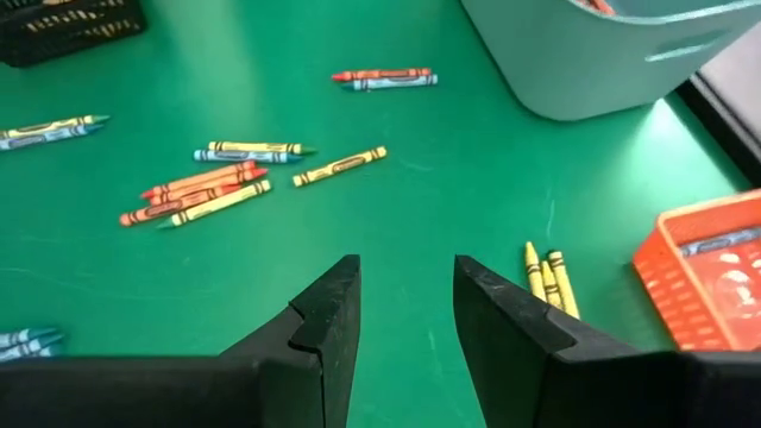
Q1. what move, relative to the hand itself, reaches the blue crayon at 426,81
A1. 34 mm right; 42 mm up; 283 mm forward

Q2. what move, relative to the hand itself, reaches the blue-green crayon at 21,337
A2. 246 mm left; 112 mm down; 112 mm forward

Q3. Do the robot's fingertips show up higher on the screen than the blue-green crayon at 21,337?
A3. yes

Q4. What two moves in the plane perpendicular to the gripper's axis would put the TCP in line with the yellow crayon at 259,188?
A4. 104 mm left; 35 mm down

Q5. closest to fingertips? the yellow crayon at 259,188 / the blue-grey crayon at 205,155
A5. the yellow crayon

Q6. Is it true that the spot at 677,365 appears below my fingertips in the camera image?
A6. yes

